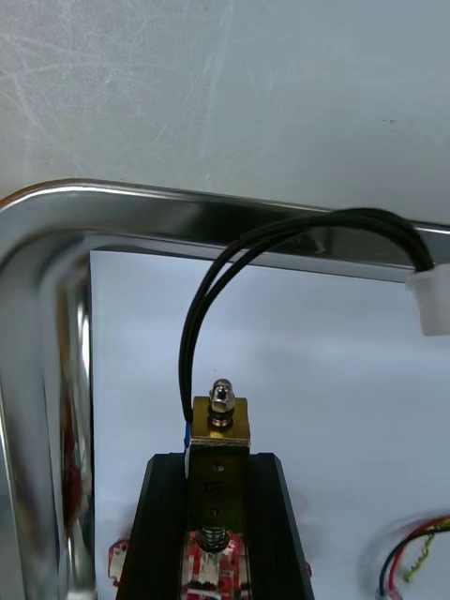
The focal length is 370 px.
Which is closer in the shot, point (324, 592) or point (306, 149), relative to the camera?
point (306, 149)

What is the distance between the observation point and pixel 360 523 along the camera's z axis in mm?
167

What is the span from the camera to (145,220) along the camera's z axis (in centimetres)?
8.6

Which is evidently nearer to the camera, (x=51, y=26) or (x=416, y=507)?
(x=51, y=26)

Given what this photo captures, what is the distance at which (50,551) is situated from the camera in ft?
0.481

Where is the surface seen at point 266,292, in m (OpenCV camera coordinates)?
(0.017, 0.001, 0.125)

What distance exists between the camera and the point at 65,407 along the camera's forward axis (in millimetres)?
133

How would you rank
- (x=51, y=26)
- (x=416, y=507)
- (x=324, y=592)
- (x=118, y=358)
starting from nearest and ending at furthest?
(x=51, y=26)
(x=118, y=358)
(x=416, y=507)
(x=324, y=592)

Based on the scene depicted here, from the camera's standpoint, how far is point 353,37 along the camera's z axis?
99mm

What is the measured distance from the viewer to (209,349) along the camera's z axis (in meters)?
0.132

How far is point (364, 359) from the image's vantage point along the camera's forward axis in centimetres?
13.5

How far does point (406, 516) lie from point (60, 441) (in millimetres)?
154

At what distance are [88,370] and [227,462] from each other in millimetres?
66

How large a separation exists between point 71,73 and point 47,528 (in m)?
0.159

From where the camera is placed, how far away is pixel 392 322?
130 mm

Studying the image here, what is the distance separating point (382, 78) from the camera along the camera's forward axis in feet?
0.336

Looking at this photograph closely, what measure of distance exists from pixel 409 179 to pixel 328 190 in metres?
0.025

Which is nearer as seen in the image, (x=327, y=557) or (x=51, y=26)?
(x=51, y=26)

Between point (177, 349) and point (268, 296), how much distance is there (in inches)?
1.47

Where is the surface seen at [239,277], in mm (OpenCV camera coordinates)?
(8, -4, 123)

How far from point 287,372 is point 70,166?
0.101 m

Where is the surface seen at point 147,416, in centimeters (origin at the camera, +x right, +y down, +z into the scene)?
(-2.7, 4.9, 14.3)

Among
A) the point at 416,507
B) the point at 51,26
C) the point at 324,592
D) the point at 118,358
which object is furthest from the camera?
the point at 324,592
